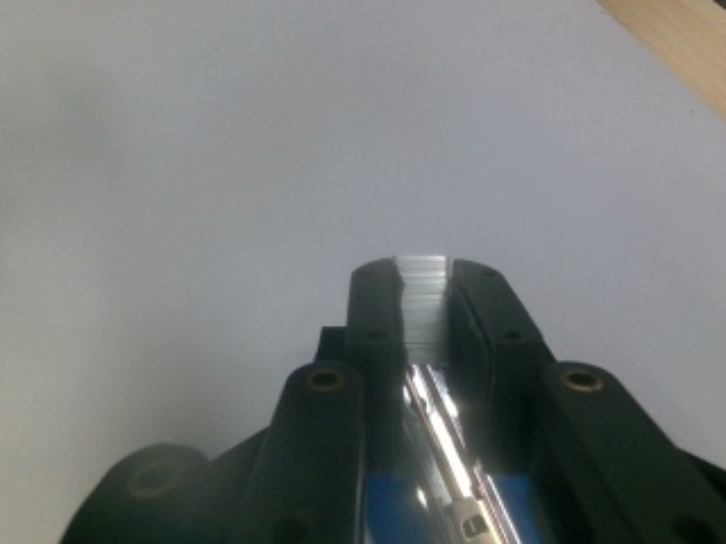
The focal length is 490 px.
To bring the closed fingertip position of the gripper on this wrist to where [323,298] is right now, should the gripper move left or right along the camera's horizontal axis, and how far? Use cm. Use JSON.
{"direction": "left", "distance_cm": 2.9}

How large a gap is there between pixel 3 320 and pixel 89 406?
0.059 m

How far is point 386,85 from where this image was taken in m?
0.270

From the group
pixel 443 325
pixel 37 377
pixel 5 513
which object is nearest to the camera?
pixel 443 325

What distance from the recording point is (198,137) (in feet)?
0.841

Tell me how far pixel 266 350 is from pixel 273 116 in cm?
13.1

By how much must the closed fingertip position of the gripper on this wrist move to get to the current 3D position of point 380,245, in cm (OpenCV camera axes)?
(-0.5, -1.8, 10.6)

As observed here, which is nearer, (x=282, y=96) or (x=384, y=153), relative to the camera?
(x=384, y=153)

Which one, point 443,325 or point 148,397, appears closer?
point 443,325

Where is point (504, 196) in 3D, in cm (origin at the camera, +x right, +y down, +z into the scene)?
(6.6, -3.6, 22.8)

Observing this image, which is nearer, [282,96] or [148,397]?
[148,397]

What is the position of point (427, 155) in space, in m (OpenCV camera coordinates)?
(0.032, -0.058, 0.243)

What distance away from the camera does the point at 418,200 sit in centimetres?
22.9

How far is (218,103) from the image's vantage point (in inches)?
10.56

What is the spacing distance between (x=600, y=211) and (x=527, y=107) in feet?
0.237

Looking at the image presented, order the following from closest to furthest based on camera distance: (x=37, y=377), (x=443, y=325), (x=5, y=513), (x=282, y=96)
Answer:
(x=443, y=325) → (x=5, y=513) → (x=37, y=377) → (x=282, y=96)

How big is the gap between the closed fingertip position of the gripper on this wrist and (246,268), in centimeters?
12.1

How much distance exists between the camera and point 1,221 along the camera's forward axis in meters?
0.236

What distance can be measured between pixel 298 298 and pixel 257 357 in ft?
0.096

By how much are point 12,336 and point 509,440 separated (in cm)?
21.1

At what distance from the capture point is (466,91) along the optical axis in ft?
0.867

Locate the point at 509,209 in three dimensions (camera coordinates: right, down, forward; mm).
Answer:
(67, -29, 224)

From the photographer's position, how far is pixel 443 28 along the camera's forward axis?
0.292 meters

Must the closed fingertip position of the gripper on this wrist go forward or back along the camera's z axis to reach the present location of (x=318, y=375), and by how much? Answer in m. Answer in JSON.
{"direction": "back", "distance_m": 0.041}

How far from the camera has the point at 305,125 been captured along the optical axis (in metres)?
0.257

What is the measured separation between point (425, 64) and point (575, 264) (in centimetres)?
14.4

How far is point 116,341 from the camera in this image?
0.661 ft
